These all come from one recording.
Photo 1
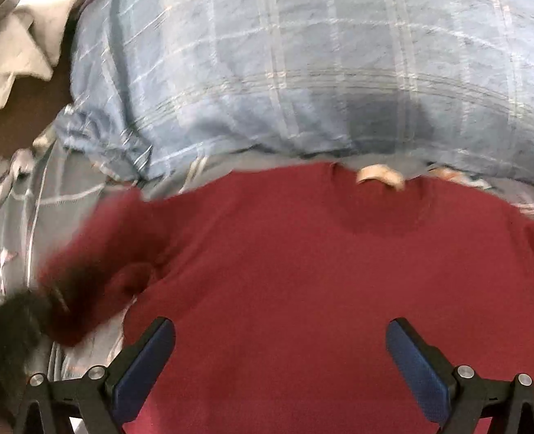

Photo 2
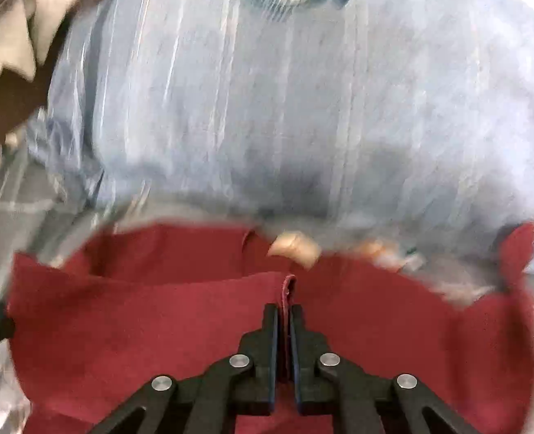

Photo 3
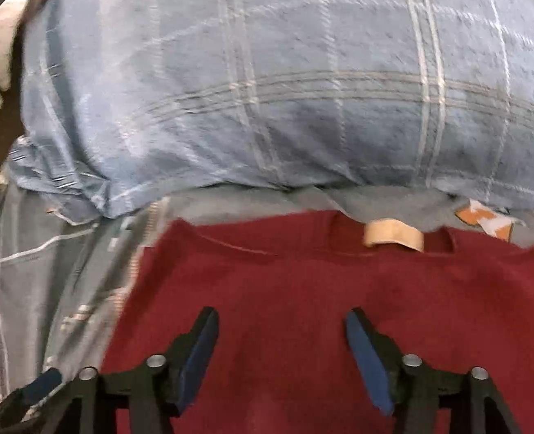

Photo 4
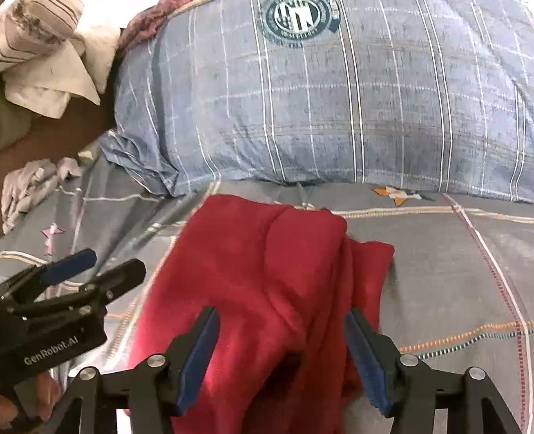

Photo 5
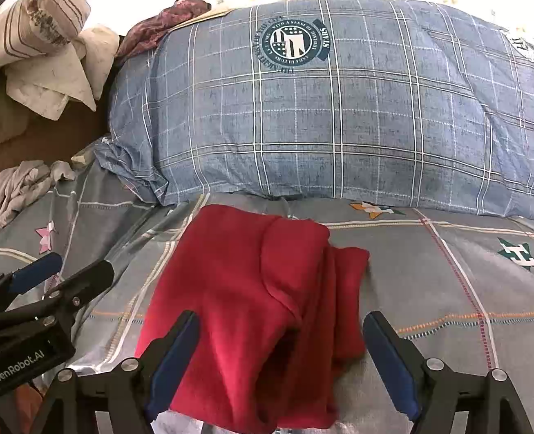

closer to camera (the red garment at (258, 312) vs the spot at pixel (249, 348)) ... spot at pixel (249, 348)
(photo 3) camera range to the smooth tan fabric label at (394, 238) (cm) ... 15.4
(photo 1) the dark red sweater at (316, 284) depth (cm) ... 16.7
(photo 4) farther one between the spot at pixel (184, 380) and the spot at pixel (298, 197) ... spot at pixel (298, 197)
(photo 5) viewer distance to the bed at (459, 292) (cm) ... 22.0
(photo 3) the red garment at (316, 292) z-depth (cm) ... 12.9
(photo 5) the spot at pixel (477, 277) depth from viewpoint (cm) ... 22.9
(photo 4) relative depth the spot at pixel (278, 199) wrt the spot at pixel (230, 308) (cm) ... 23.4
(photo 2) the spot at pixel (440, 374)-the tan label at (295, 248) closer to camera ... spot at pixel (440, 374)
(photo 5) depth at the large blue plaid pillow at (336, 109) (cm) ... 43.2
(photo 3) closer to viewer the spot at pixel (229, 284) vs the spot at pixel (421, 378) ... spot at pixel (421, 378)
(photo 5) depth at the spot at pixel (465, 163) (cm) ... 36.3
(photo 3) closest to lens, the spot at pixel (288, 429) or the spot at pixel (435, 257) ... spot at pixel (288, 429)
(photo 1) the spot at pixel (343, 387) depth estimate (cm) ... 11.4
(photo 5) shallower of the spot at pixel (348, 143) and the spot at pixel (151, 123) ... spot at pixel (348, 143)
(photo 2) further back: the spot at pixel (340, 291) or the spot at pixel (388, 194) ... spot at pixel (388, 194)
